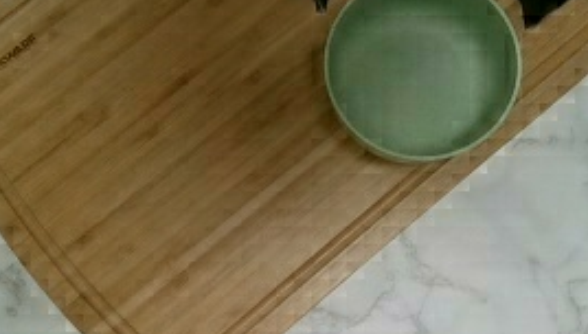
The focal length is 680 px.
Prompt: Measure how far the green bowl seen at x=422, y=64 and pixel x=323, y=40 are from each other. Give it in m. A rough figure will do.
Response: Approximately 0.07 m.

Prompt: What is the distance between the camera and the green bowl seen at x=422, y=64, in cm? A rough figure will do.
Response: Close to 44 cm.

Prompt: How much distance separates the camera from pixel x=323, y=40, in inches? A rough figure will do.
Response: I'd estimate 18 in.

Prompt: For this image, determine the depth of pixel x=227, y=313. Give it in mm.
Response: The camera is 433 mm from pixel x=227, y=313.

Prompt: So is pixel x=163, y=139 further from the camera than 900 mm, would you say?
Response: No

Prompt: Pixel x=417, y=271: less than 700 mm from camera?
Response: Yes

